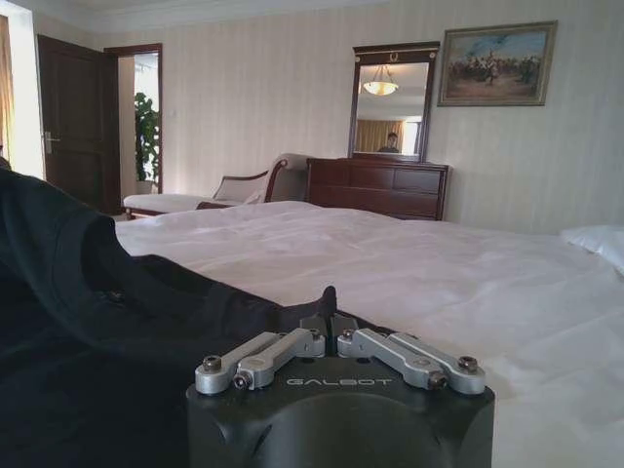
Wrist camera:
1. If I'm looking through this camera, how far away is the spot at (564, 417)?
Approximately 28.5 cm
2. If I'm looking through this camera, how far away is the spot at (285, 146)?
Approximately 387.7 cm
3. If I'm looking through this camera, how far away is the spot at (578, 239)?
Approximately 118.0 cm
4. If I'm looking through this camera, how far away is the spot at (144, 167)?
Approximately 510.8 cm
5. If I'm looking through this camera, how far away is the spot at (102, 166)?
Approximately 477.6 cm
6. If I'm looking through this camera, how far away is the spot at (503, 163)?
Approximately 313.1 cm
